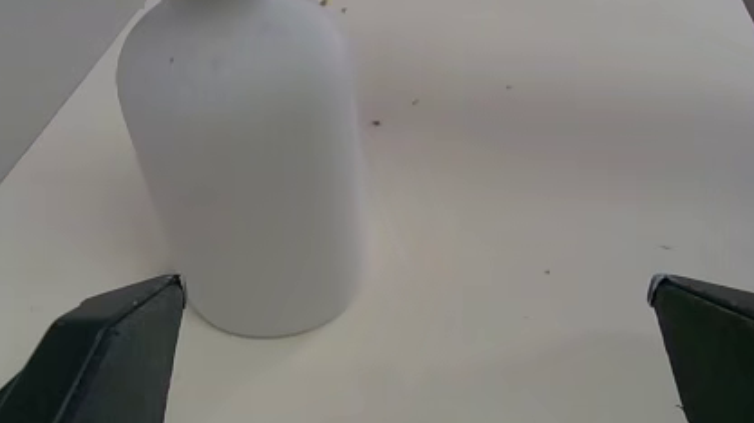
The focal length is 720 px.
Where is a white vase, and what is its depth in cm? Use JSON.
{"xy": [235, 96], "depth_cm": 20.5}
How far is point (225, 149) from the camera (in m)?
0.212
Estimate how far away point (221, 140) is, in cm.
21.1
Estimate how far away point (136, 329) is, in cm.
8.3
